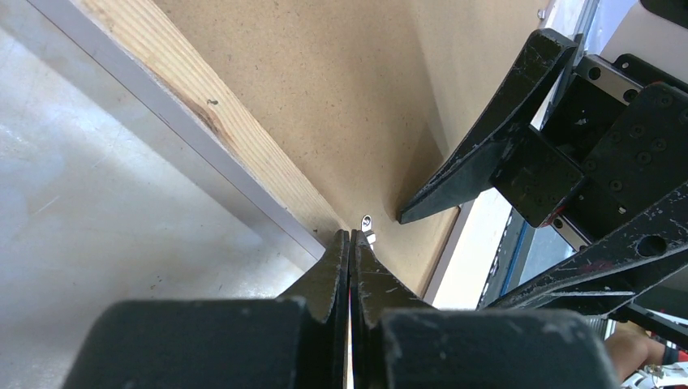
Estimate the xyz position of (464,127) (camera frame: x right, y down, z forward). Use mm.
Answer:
(86, -50, 263)

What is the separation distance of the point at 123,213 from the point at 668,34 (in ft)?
0.748

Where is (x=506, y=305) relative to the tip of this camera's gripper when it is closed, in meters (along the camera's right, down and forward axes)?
(0.072, 0.031, 0.010)

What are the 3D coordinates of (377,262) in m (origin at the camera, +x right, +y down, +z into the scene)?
(0.008, 0.021, 0.106)

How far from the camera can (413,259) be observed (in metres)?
0.236

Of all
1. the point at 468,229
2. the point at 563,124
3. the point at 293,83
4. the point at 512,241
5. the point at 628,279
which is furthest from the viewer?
the point at 512,241

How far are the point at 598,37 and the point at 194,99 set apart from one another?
2.875ft

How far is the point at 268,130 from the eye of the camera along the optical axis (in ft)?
0.434

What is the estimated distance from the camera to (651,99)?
0.485ft

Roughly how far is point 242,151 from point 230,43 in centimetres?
3.8

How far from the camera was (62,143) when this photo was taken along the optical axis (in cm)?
9.2

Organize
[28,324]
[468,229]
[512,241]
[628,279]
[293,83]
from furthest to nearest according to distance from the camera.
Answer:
[512,241]
[468,229]
[628,279]
[293,83]
[28,324]

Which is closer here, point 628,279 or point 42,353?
point 42,353

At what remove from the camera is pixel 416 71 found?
0.660 ft

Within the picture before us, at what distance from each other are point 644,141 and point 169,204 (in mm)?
196

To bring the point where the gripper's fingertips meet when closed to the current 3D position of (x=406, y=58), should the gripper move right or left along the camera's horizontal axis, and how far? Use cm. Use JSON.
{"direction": "right", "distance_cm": 3.1}

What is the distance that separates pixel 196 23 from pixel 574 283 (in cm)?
17.8

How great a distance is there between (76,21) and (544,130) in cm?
22.0

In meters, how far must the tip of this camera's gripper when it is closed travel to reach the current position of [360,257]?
0.039

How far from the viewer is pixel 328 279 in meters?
0.092

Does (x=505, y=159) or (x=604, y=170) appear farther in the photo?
(x=505, y=159)

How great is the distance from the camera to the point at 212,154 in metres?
0.125

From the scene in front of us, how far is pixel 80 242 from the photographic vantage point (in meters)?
0.099

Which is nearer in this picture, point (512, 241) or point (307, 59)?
point (307, 59)

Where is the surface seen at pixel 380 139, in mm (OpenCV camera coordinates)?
(16, -29, 186)

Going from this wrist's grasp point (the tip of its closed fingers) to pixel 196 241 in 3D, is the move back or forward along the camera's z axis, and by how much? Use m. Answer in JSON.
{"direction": "back", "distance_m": 0.024}

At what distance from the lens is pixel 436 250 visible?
26.1 cm
